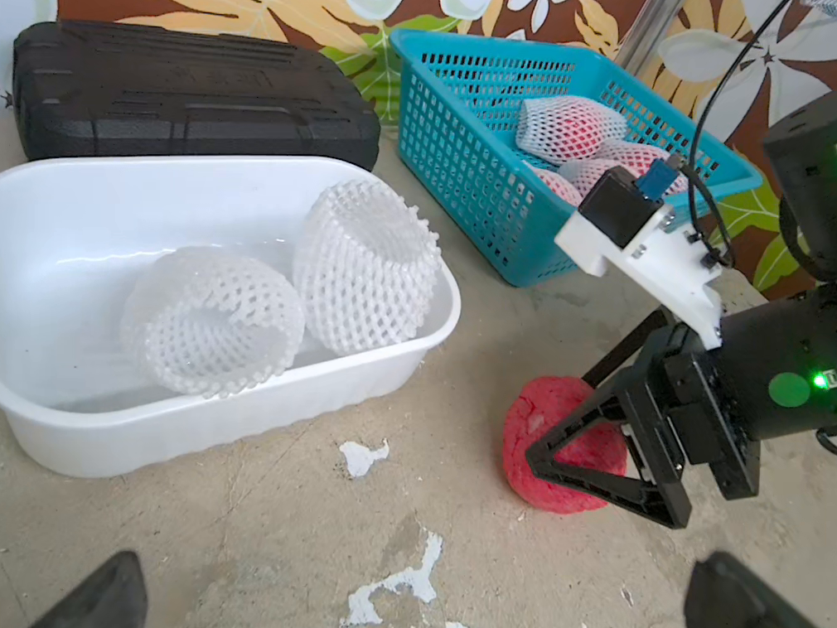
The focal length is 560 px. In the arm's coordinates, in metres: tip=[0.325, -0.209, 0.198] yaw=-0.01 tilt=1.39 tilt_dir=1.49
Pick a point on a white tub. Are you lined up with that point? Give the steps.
White tub: pixel (191, 432)
Spot straight below the gripper: below the image
Offset right in the image ≈ -0.059 m
Offset up in the image ≈ 0.116 m
Image right, in the arm's axes = (cos(yaw), sin(yaw)) = (cos(-0.01), sin(-0.01)) = (1.000, -0.010)
Image up, in the arm's axes = (-sin(yaw), cos(yaw)) = (0.010, 1.000)
Move = offset right × image right + offset up × image up = -0.059 × (1.000, -0.010) + 0.116 × (0.010, 1.000) = (-0.058, 0.117) m
Goal = tip + move = (0.325, -0.209) + (-0.058, 0.117) = (0.267, -0.092) m
Distance to move = √((-0.058)² + 0.117²) = 0.131 m
Lined up (within 0.02 m)? 0.131 ≥ 0.02, so no
